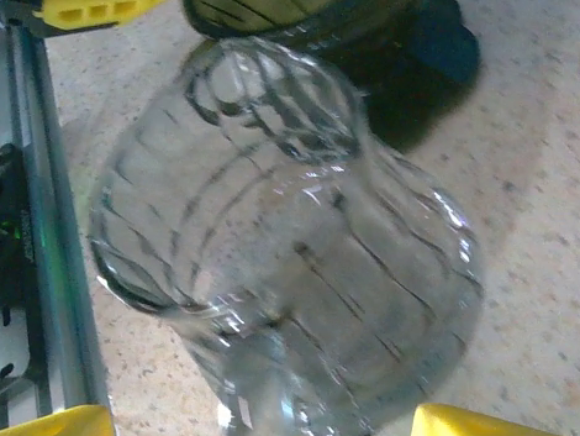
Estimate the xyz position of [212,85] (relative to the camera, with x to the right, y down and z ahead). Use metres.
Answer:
(-0.023, -0.039, 0.145)

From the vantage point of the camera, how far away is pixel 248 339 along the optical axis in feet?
0.344

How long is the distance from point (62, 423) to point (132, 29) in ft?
1.160

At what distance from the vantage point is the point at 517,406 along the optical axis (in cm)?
15.1

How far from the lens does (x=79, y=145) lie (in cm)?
32.6

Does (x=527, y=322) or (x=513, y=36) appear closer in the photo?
(x=527, y=322)

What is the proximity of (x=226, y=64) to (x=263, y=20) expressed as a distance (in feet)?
0.279

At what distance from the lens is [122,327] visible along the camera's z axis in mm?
231

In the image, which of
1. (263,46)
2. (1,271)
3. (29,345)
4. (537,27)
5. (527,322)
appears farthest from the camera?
(1,271)

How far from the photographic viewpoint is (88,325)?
0.797 ft

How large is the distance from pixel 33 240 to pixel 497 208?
25.8 cm

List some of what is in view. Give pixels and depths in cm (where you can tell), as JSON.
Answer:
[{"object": "aluminium rail", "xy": [54, 306], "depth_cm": 25.3}, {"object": "carafe", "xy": [289, 269]}]

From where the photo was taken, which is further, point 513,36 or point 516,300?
point 513,36

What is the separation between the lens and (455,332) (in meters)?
0.141

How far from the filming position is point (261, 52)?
13.9cm

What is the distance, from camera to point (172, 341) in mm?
215

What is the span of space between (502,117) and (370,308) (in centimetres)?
12.2

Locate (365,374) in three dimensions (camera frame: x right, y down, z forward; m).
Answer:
(0.020, 0.043, 0.130)
